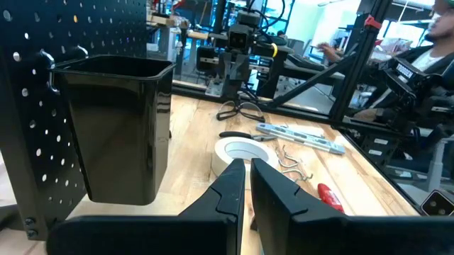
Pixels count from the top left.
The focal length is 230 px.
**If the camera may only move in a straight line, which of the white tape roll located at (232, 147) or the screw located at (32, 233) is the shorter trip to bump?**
The screw.

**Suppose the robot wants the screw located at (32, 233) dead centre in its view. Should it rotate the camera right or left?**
Left.

